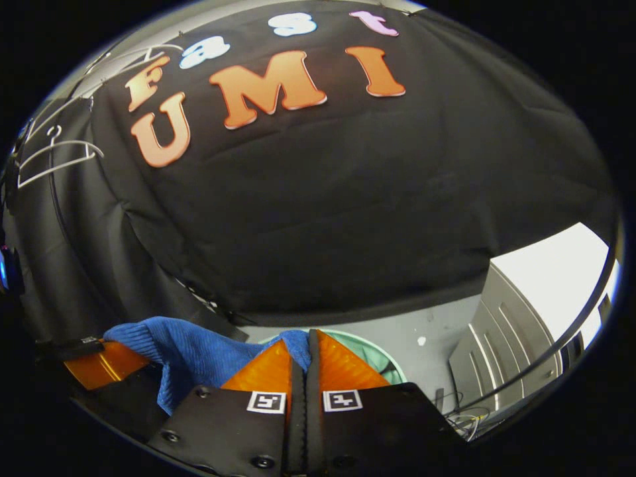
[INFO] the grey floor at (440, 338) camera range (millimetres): 885
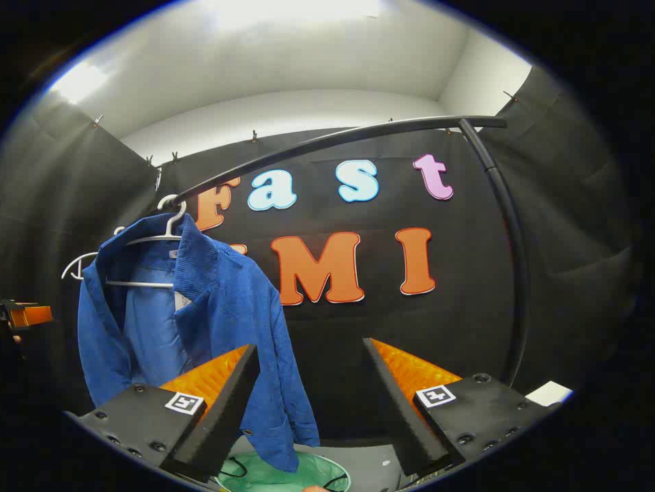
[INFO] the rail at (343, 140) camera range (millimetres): 273
